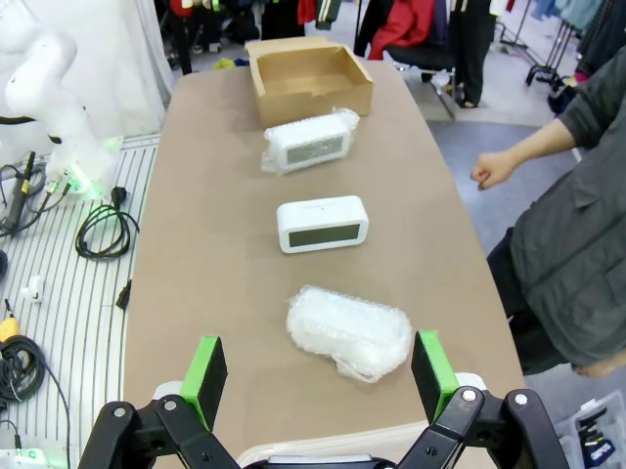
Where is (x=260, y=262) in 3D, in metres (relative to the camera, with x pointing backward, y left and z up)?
(-0.560, 0.083, -0.033)

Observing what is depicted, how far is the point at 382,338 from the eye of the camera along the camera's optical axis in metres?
0.409

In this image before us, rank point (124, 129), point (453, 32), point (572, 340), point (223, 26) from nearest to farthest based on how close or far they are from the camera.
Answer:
1. point (572, 340)
2. point (124, 129)
3. point (453, 32)
4. point (223, 26)

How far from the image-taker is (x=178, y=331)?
1.616 feet

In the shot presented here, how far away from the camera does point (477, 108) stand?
233.3 cm

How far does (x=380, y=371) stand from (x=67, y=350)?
0.616 meters

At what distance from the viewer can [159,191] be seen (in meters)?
0.638

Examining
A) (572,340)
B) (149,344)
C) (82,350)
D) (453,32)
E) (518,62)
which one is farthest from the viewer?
(518,62)

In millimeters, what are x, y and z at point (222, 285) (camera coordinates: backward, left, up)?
(-536, 140, -68)

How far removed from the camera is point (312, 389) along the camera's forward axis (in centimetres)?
45.3

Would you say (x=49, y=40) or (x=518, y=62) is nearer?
(x=49, y=40)

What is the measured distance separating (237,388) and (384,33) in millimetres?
2224

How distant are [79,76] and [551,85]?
12.268 feet

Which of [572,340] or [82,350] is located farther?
[82,350]

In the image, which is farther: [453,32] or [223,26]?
[223,26]

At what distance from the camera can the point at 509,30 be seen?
10.896 ft

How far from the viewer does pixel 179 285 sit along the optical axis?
53.4cm

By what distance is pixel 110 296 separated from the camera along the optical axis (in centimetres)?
65.7

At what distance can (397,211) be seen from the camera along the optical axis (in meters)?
0.620

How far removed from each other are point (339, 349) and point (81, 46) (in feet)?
6.217

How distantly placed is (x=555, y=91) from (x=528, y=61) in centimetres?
66.0

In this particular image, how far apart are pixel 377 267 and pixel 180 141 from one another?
0.491m

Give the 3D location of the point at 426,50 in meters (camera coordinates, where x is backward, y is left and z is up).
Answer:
(-1.969, -0.724, 1.217)
